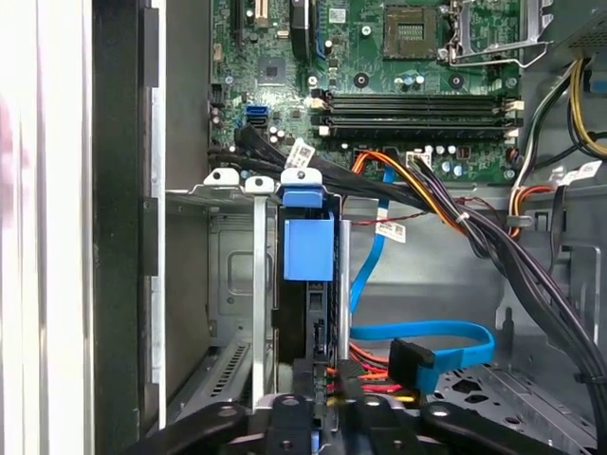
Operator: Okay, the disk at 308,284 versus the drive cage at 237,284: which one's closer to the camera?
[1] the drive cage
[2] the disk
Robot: [2] the disk
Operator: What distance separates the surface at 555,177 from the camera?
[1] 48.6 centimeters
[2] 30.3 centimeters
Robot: [2] 30.3 centimeters
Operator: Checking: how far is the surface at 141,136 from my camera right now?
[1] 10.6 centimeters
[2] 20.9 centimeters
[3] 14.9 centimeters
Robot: [3] 14.9 centimeters
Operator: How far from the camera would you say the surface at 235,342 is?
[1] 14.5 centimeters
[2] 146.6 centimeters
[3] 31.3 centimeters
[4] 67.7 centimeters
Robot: [3] 31.3 centimeters
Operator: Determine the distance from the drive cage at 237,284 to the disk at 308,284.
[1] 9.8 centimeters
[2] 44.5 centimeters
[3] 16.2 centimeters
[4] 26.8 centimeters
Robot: [3] 16.2 centimeters
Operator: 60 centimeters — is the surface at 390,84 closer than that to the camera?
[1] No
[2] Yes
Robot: [2] Yes
